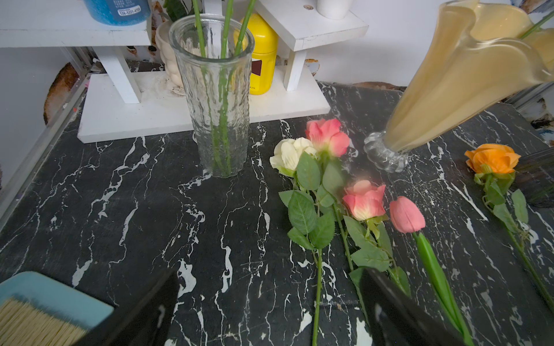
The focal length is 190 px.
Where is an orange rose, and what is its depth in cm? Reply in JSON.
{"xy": [497, 155], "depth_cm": 37.3}
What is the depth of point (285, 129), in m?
0.400
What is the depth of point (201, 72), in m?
0.169
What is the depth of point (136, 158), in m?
0.320
